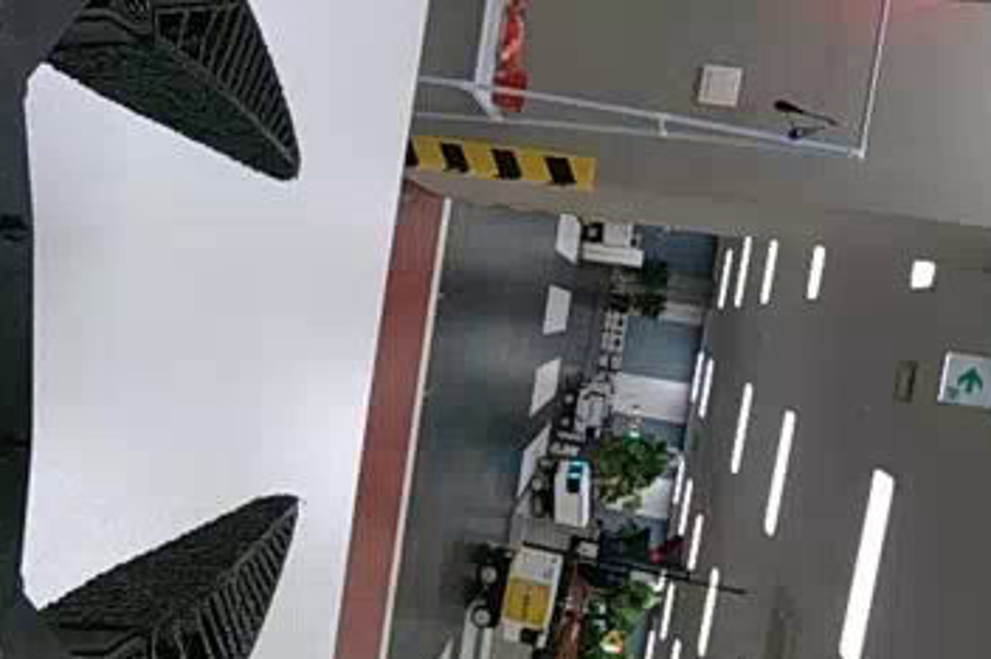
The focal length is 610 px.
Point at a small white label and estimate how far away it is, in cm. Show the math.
Location: (972, 373)
Edge pixels: (968, 404), (975, 356)
Apparent span = √((975 - 968)² + (404 - 356)²) = 49 px
Actual span ≈ 21.4 cm
Distance = focal length · actual span / apparent span = 610 · 21.4 / 49 = 266.4 cm
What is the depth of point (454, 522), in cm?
432.1
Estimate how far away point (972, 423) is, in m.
2.94
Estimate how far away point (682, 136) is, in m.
1.85
